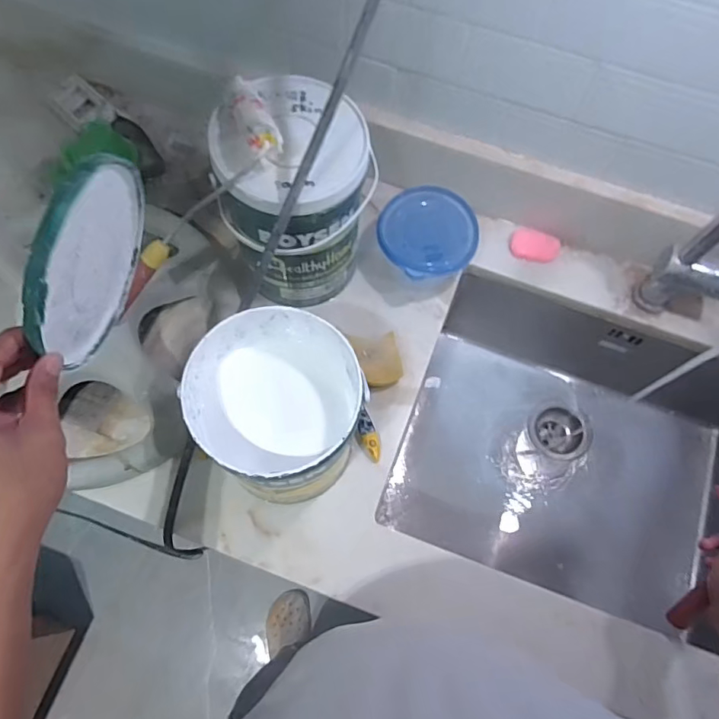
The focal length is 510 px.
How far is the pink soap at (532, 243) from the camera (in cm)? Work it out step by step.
Opposite edges: (509, 239), (559, 254)
Physical span ≈ 7.9 cm
Span in pixels = √((559 − 509)² + (254 − 239)²) = 52 px
Depth = focal length × physical span ÷ span in pixels = 510 × 7.9 ÷ 52 = 77.5 cm
